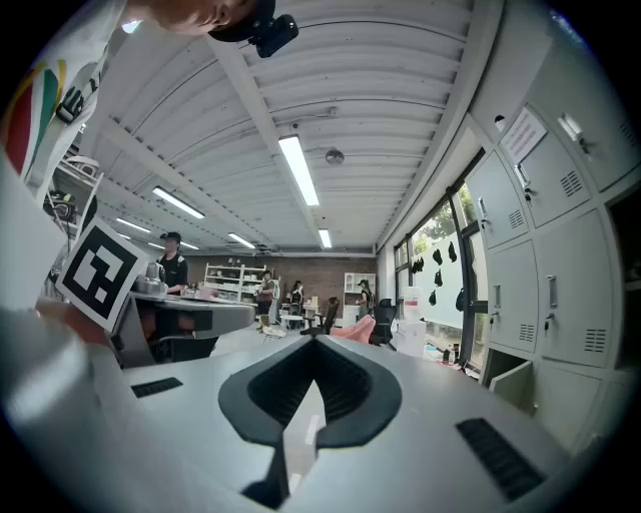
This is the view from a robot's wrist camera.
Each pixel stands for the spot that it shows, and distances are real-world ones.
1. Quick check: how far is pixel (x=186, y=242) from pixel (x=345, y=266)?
5777 mm
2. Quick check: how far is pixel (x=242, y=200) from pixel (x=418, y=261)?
3730 mm
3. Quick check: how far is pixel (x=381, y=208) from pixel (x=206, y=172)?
3239 mm
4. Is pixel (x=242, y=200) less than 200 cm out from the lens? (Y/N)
N
